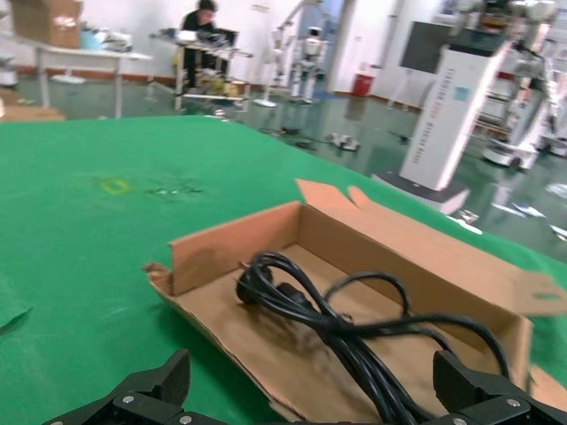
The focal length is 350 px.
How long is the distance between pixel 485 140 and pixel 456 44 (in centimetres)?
365.2

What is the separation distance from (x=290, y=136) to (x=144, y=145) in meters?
3.532

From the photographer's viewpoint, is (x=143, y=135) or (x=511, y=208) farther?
(x=511, y=208)

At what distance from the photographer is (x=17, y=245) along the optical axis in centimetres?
32.3

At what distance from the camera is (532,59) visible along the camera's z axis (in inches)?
84.42

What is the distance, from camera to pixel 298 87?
6.052 m

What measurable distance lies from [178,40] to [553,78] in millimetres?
4673

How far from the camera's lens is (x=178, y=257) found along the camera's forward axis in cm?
28.8

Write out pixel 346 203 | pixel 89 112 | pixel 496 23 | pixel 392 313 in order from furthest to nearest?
pixel 89 112
pixel 496 23
pixel 346 203
pixel 392 313

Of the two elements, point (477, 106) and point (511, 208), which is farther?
point (511, 208)

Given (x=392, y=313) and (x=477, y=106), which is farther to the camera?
(x=477, y=106)

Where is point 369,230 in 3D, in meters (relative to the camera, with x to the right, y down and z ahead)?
(0.101, 0.019, 0.417)

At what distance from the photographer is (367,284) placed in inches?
14.83

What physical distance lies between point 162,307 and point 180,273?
1.29 inches

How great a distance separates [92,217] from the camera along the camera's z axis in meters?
0.391

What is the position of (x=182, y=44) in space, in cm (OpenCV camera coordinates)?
(-117.2, -192.7, 390.6)

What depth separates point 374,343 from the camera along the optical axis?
303 millimetres

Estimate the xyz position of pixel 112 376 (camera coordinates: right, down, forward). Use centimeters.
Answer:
(-11.5, 10.8, 22.8)

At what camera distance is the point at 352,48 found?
643.2 centimetres

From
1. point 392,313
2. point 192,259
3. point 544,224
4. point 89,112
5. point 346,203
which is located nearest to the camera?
point 192,259

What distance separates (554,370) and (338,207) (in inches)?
11.18

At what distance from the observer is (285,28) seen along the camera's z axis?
552.0 centimetres

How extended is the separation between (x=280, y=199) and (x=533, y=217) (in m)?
3.471
